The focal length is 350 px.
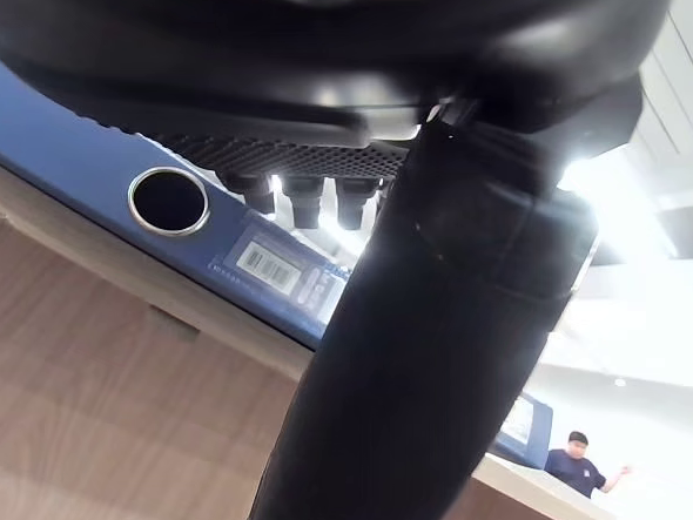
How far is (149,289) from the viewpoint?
0.14 meters

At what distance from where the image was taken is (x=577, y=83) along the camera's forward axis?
45mm

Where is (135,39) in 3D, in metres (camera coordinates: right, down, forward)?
(-0.024, -0.025, 0.042)

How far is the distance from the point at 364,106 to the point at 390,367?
0.129 feet

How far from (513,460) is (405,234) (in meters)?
0.18

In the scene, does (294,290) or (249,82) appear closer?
(249,82)

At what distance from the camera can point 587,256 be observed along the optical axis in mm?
51

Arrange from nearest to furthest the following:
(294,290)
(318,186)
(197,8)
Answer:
(197,8), (318,186), (294,290)

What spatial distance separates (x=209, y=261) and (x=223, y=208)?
0.074ft

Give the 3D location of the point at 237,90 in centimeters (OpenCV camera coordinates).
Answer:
(-1.4, -2.2, 4.9)

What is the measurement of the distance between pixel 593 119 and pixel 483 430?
0.164 ft

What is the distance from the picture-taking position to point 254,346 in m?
0.14

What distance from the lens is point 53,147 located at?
4.92 inches

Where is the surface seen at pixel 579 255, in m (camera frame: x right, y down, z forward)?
(0.034, -0.001, 0.050)

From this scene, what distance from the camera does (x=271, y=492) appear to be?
0.07 metres

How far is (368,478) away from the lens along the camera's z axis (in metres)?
0.06

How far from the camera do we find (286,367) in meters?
0.15

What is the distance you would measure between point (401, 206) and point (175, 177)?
0.366ft

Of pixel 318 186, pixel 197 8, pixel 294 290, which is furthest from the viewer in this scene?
pixel 294 290

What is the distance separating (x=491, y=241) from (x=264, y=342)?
112mm

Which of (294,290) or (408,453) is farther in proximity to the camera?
(294,290)

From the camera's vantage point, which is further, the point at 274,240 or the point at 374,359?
the point at 274,240

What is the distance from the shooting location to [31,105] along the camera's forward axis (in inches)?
5.00
